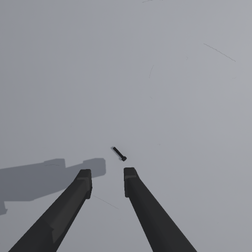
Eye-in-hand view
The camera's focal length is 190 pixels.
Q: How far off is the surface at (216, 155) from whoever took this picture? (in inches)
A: Maybe 7.5in.
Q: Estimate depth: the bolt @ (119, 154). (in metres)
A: Roughly 0.192m from the viewpoint.
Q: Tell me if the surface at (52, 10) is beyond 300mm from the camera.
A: no
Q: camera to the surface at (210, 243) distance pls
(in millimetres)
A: It's roughly 214mm from the lens.
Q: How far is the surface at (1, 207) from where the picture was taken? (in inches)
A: I'd say 8.7in.
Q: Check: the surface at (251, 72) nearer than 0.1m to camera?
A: no
